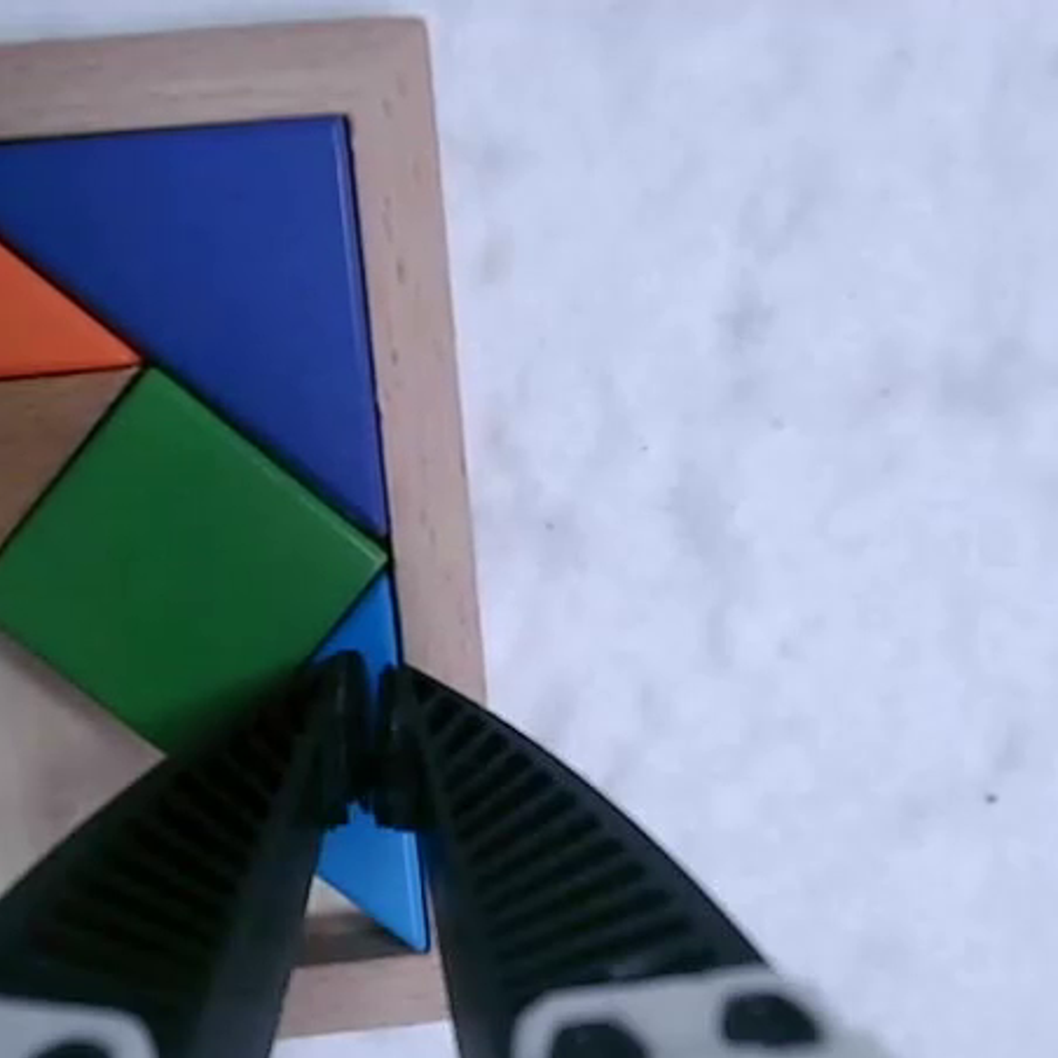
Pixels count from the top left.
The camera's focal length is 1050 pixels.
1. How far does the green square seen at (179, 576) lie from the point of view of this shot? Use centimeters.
approximately 12.9 centimeters
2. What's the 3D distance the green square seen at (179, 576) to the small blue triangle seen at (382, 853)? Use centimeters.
approximately 4.4 centimeters
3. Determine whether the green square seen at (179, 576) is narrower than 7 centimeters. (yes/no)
yes
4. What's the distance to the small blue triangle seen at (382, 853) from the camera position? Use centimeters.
approximately 13.6 centimeters
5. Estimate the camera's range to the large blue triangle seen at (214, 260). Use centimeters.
approximately 12.5 centimeters
